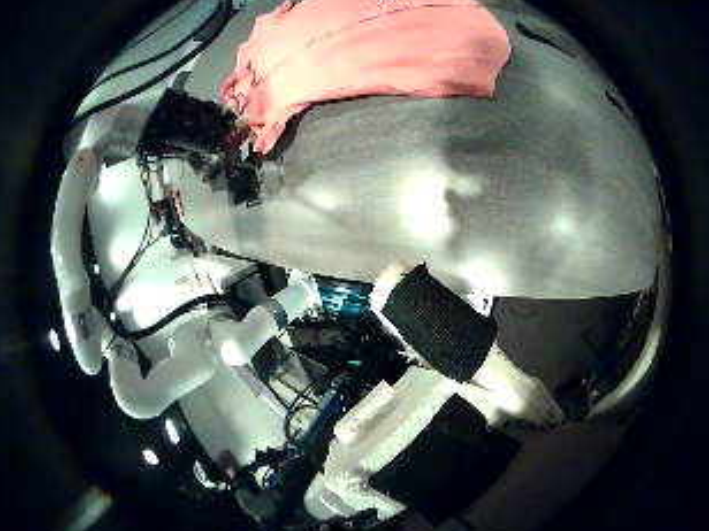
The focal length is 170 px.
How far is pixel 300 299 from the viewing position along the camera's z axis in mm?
506

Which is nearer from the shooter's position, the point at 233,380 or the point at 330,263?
the point at 330,263

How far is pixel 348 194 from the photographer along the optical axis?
27.5 cm

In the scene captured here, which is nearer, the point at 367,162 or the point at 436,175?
the point at 436,175

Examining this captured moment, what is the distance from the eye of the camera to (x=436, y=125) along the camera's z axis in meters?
0.17

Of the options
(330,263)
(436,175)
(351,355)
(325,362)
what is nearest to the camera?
(436,175)

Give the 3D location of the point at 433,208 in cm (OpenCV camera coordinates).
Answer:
(11.1, -8.0, 22.1)

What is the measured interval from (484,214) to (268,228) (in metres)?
0.46

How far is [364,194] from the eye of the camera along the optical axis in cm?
26.2

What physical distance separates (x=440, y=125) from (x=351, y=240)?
228 millimetres

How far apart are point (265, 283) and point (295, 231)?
2025mm

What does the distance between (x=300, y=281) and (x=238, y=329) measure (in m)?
0.24

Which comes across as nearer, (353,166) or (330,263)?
(353,166)

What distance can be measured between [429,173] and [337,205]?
0.524 ft

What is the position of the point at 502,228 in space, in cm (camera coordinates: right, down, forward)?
(19.8, -4.9, 18.3)

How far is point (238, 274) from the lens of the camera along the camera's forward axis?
1.62 meters

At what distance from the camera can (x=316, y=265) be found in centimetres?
37.8

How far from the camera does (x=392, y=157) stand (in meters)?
0.22

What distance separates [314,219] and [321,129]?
0.550 ft

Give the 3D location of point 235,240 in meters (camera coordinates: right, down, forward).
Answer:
(-0.417, -0.089, 0.531)

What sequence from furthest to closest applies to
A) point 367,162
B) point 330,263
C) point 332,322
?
point 332,322 → point 330,263 → point 367,162

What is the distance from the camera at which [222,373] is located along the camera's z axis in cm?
339.9

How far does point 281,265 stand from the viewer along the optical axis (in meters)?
0.45
